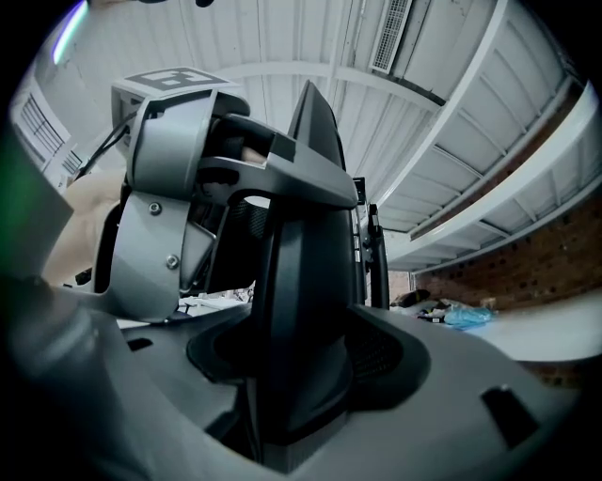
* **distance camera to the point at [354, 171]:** 76 in
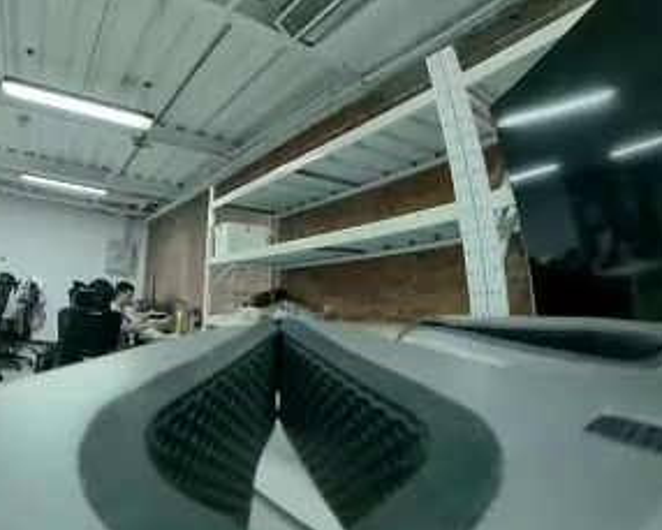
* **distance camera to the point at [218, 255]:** 91 in
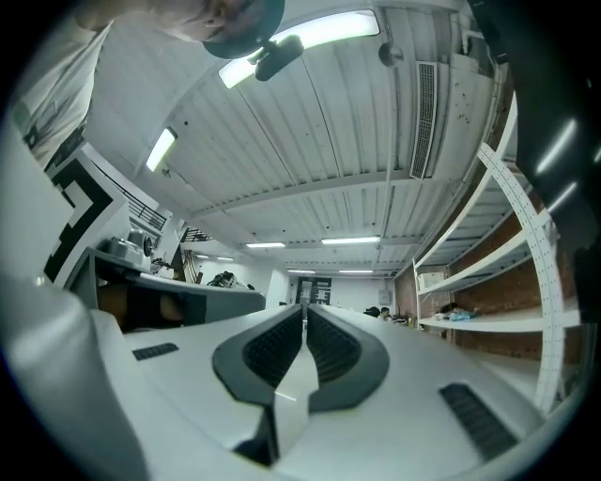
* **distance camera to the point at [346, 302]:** 190 in
